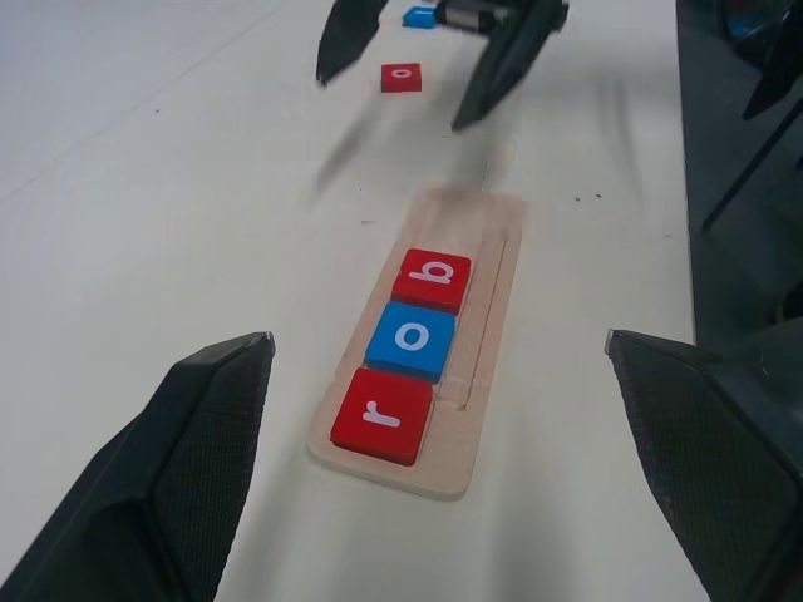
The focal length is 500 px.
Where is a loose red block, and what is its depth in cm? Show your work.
Position in the image: (402, 75)
Opposite edges: (382, 78), (420, 78)
Apparent size = 420 - 382 = 38 px
Real size ≈ 2.9 cm
Distance = focal length · real size / apparent size = 500 · 2.9 / 38 = 38.2 cm
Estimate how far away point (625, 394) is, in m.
0.099
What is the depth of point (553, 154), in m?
0.304
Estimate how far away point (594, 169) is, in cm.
29.2
